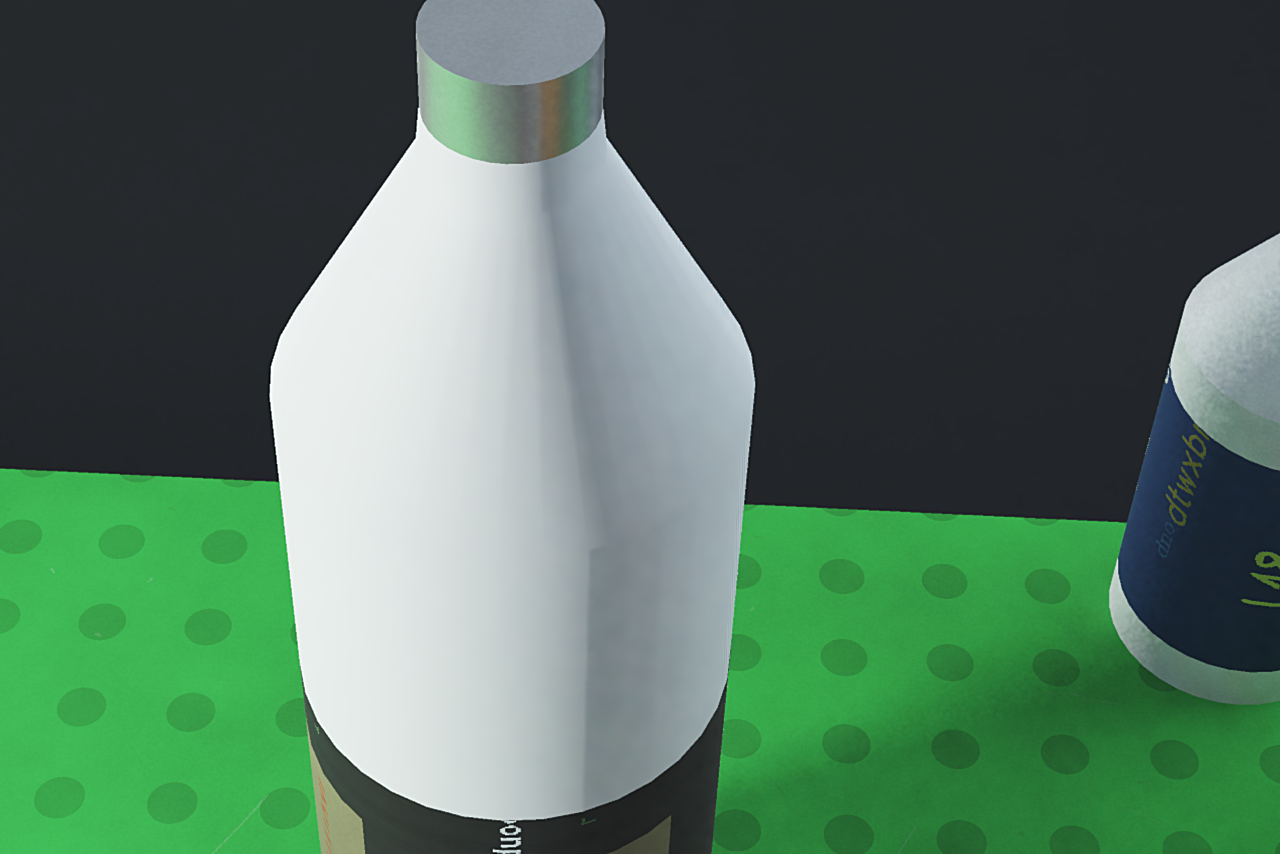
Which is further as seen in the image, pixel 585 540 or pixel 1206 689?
pixel 1206 689

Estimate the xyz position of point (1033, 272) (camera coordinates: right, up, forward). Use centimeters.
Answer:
(30.1, 11.8, 185.9)

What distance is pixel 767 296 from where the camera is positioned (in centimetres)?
183.1

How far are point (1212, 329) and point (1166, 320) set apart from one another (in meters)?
1.233

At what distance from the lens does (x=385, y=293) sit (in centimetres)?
40.6

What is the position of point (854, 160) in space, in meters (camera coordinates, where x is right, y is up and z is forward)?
(0.172, 0.213, 1.944)

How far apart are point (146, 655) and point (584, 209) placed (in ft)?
1.094

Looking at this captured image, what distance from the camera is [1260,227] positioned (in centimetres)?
190.4

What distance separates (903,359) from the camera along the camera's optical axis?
1.789 meters

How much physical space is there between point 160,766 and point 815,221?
1.284 m

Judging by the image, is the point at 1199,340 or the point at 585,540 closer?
the point at 585,540

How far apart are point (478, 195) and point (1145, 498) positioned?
1.077 ft

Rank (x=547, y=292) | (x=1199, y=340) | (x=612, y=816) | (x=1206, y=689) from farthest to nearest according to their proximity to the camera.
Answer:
(x=1206, y=689)
(x=1199, y=340)
(x=612, y=816)
(x=547, y=292)

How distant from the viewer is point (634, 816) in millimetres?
480

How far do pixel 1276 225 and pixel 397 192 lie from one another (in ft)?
5.246

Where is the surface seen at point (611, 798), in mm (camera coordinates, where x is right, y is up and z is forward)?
(-6, -72, 471)

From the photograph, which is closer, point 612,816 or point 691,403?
point 691,403

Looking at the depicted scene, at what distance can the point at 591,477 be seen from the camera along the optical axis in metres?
0.410

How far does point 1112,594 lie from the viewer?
0.707 m

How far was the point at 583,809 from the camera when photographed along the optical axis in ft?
1.540

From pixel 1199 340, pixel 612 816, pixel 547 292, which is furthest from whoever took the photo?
pixel 1199 340

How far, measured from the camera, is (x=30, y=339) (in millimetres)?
1775

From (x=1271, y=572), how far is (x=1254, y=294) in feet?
0.265
